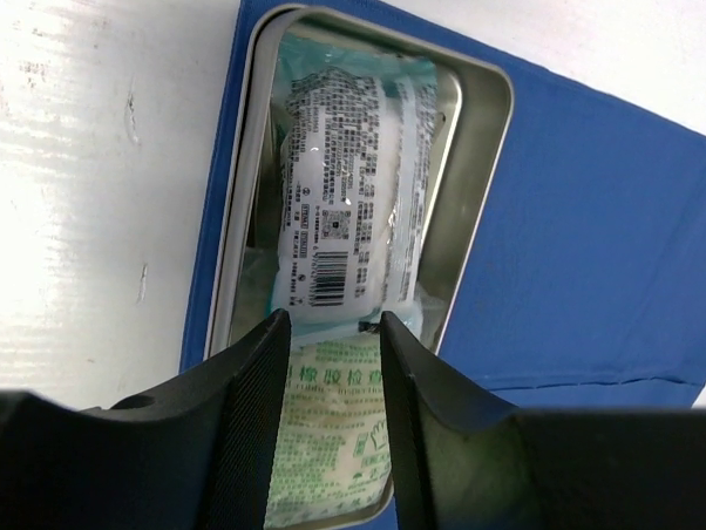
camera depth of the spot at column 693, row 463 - 3.1 cm
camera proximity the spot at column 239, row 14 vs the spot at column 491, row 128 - the spot at column 239, row 14
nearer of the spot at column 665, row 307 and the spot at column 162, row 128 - the spot at column 162, row 128
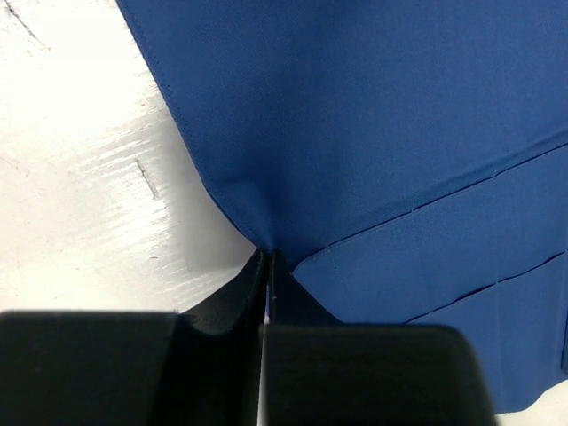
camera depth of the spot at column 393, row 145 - 13.8 cm
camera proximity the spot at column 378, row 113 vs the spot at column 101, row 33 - the spot at column 101, row 33
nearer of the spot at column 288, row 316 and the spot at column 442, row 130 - the spot at column 288, row 316
